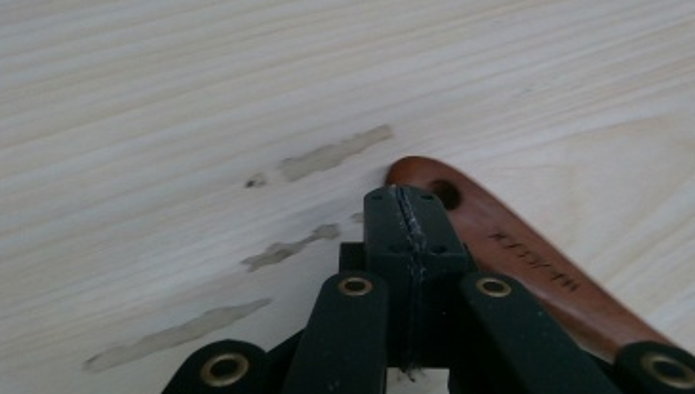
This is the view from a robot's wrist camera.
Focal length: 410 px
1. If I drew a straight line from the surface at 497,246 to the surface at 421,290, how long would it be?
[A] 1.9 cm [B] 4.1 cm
B
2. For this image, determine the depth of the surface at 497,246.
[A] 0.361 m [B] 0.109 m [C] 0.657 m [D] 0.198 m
B
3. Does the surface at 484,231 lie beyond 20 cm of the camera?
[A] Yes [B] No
B
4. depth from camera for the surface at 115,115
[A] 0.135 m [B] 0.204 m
A
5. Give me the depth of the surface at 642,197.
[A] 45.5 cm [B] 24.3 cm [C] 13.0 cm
C
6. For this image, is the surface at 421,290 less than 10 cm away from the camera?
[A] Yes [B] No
A
